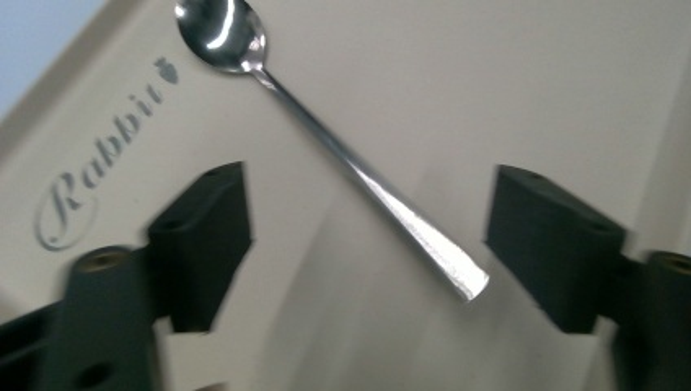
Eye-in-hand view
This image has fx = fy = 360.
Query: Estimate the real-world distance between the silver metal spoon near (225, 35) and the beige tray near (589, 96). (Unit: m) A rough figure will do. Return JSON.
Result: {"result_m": 0.16}
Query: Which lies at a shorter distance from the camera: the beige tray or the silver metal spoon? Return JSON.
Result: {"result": "beige tray"}
